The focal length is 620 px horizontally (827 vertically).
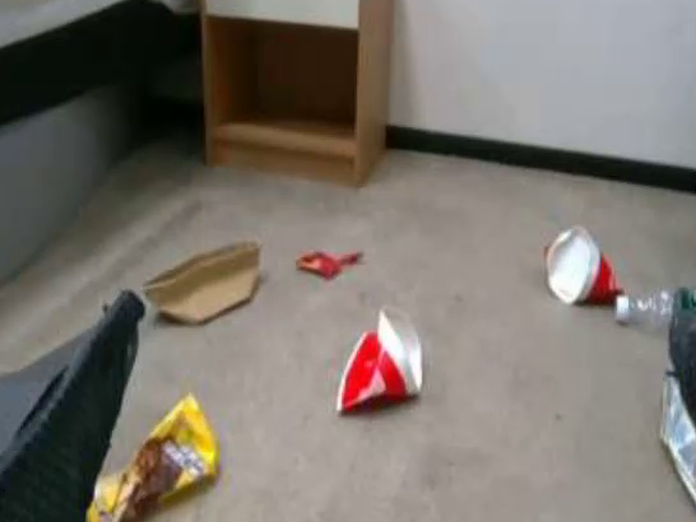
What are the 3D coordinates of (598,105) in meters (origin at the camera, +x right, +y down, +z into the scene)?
(0.607, -0.281, 1.521)

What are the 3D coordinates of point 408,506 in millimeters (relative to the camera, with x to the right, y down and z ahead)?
(65, 199, 651)

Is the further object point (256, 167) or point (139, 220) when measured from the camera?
point (256, 167)

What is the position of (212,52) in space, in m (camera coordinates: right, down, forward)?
(-0.309, -0.351, 1.447)

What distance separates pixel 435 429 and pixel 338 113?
978mm

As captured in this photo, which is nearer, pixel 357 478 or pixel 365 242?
pixel 357 478

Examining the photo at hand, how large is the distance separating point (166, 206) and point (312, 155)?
1.159 ft

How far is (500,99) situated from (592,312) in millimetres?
678

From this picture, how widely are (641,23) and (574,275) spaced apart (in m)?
0.656

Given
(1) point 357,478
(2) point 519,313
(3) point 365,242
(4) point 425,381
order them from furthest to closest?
(3) point 365,242
(2) point 519,313
(4) point 425,381
(1) point 357,478

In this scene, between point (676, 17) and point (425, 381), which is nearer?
point (425, 381)

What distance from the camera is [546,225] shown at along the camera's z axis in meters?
1.298

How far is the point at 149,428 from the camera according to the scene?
73.9cm

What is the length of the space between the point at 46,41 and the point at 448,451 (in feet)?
2.748

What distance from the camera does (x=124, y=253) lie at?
111.8 centimetres

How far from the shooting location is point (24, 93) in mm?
1040

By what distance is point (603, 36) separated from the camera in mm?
1476

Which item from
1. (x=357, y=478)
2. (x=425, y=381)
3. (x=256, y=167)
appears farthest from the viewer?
(x=256, y=167)

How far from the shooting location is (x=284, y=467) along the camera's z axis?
69.3 centimetres

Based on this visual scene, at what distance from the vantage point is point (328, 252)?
115.2 cm

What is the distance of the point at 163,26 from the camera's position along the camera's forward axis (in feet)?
4.539

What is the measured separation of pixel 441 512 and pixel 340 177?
88.7 cm

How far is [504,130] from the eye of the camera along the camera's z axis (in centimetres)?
160.3
